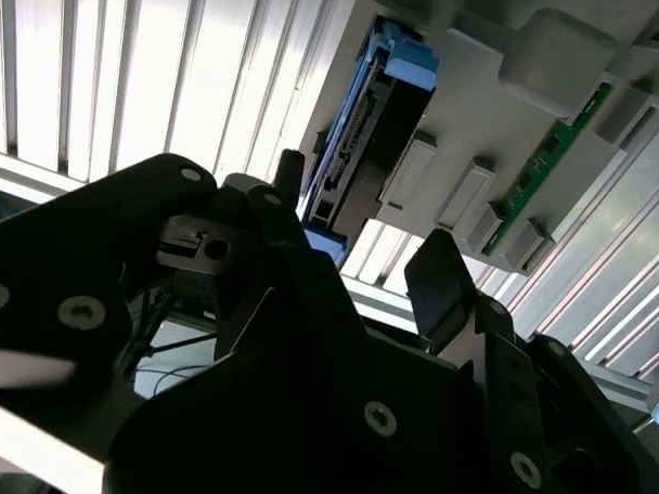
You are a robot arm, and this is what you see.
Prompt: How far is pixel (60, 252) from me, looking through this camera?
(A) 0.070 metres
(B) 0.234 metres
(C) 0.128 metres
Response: A

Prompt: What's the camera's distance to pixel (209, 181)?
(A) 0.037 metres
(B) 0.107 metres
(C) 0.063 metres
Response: B

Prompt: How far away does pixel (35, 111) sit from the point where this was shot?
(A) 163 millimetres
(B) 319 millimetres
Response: B

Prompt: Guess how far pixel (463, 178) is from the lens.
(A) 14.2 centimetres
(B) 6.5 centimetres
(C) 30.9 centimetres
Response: C

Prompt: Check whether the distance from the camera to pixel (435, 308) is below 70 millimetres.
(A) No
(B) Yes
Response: A

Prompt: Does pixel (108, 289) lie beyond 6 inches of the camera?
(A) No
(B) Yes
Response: A

